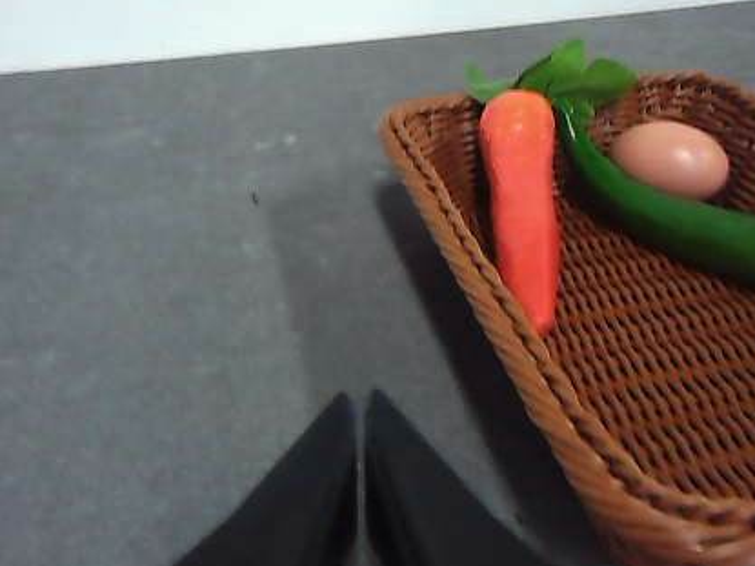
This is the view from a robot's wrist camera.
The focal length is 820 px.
Operator: Suppose the picture is spun 180°: on which side of the carrot does the egg located at column 668, row 155 land, right or left?
Robot: left
Operator: To give the egg located at column 668, row 155 more sideways clearance from the carrot, which way should the egg located at column 668, row 155 be slid in the image, right or left?
Robot: right
